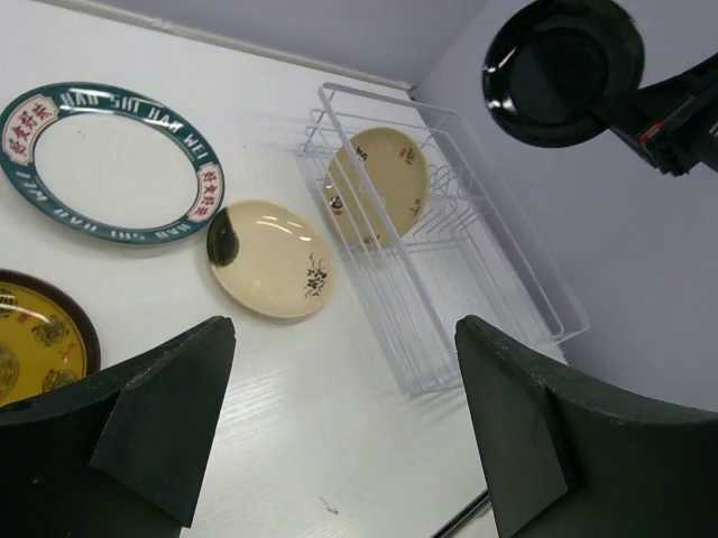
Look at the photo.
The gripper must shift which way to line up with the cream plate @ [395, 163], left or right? right
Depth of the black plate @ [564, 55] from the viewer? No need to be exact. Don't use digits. forty-four centimetres
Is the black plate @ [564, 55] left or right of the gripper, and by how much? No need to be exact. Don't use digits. right twenty-one centimetres
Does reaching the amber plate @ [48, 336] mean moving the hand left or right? left
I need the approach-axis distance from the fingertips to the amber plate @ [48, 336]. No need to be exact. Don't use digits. nine centimetres
